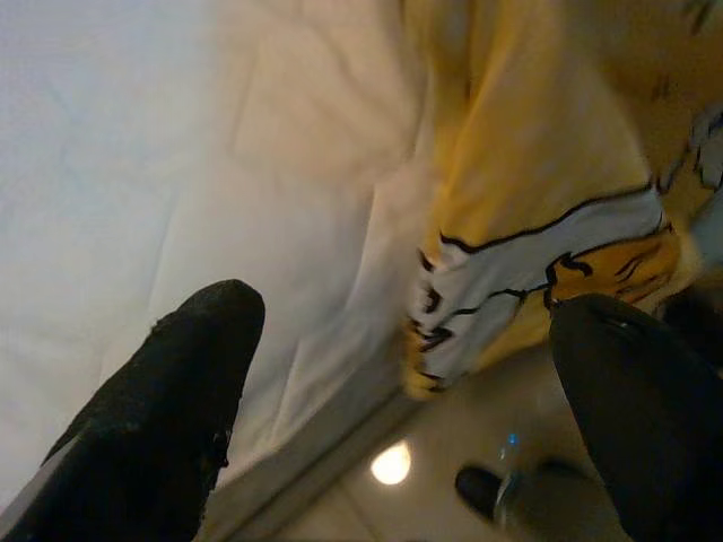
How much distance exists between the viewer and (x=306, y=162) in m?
0.285

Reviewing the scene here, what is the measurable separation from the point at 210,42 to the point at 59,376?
23.9cm

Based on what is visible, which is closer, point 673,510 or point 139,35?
point 673,510

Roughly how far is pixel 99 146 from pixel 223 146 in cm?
8.9

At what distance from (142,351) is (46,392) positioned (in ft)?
0.838

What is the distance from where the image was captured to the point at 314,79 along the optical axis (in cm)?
29.7

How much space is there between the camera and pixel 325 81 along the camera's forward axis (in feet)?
0.970

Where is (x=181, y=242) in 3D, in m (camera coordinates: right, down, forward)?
(-0.110, -0.018, 0.277)

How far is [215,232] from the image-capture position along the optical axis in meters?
0.277

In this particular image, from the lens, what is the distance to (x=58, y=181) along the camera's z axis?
302 millimetres

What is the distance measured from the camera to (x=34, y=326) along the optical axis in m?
0.274

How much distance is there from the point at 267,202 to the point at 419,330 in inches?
4.99

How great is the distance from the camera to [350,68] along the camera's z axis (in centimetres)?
29.6

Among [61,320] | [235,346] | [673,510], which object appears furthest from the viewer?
[61,320]

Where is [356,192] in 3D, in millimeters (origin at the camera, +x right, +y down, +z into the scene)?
(-4, -49, 285)

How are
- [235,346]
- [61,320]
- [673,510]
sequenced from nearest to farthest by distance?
[673,510], [235,346], [61,320]

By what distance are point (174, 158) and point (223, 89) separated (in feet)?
0.187

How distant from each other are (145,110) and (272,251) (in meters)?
0.138

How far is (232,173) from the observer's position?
0.285m

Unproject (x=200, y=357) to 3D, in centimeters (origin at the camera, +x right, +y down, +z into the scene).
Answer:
(-2.5, 1.3, 7.2)

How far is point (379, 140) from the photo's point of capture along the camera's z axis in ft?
0.939

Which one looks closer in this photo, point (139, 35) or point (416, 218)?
point (416, 218)

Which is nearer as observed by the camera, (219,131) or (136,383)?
(136,383)
